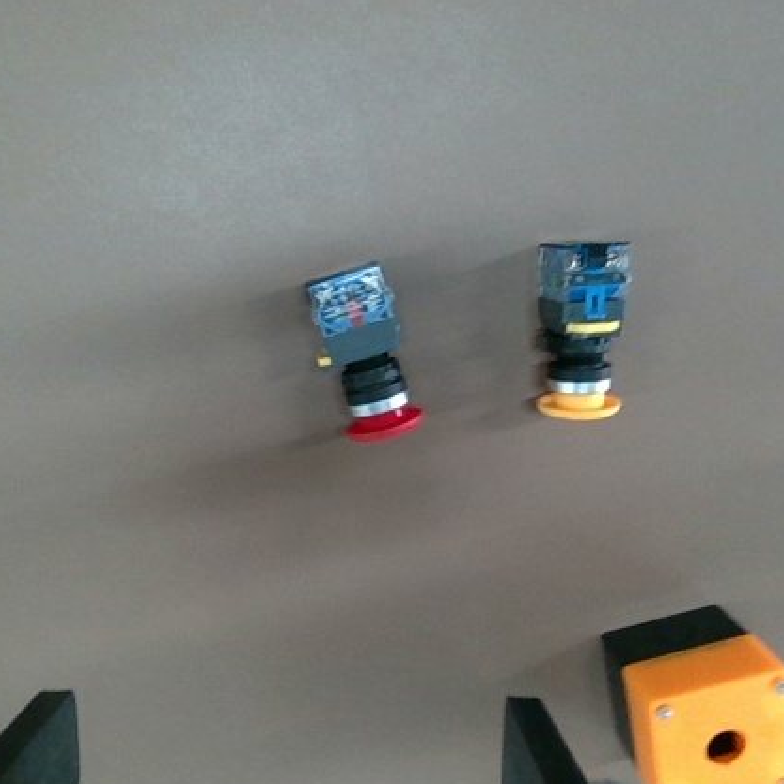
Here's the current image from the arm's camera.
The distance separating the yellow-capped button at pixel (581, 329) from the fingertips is 228 mm.
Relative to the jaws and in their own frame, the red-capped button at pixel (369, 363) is 24 mm right, 79 mm up and 182 mm forward.
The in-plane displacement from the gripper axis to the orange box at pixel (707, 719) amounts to 195 mm right and 98 mm down.
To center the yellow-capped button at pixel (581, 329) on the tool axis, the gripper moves 118 mm right and 94 mm up.
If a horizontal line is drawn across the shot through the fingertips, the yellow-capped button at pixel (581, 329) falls above it.
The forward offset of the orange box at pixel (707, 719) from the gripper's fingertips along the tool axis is 186 mm.
